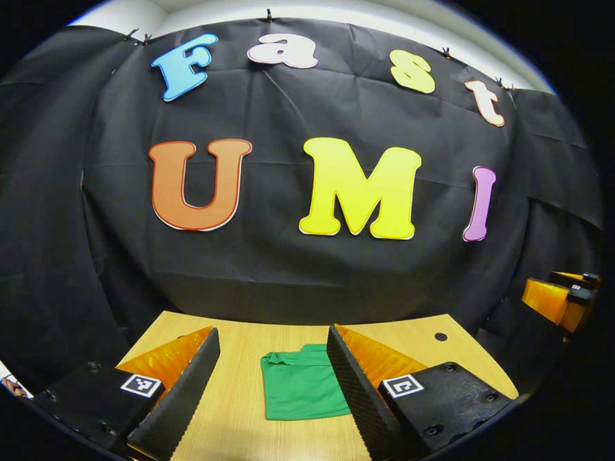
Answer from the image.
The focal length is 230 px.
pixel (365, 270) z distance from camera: 59 centimeters
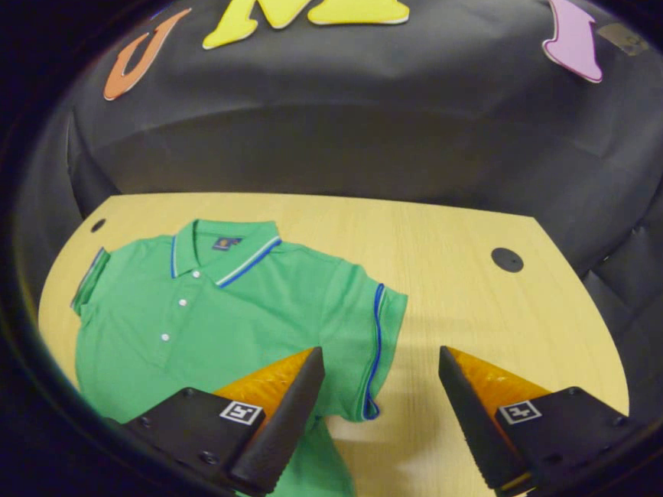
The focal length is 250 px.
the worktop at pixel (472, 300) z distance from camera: 24 centimeters
